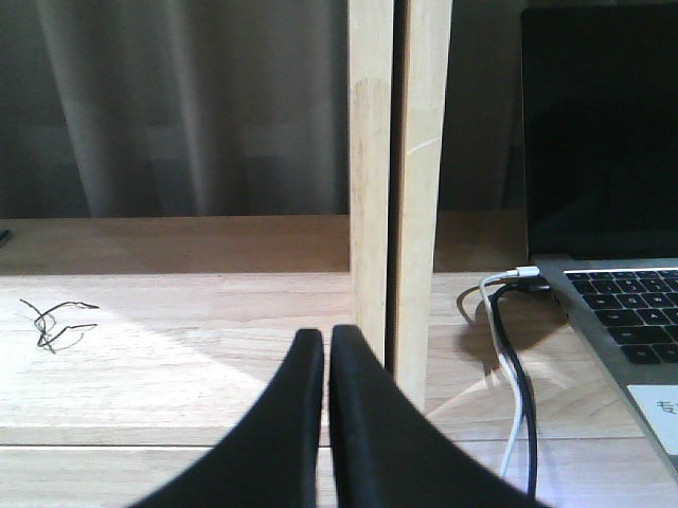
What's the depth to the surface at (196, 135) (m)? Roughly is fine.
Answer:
0.62 m.
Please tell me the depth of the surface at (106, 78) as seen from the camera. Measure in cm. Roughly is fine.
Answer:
59 cm.
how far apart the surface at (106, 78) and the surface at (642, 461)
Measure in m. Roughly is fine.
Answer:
0.60 m.
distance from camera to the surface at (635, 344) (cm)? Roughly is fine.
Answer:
35 cm.
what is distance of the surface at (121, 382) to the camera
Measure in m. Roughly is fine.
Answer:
0.35 m.
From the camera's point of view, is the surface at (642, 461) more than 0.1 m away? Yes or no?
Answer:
Yes.
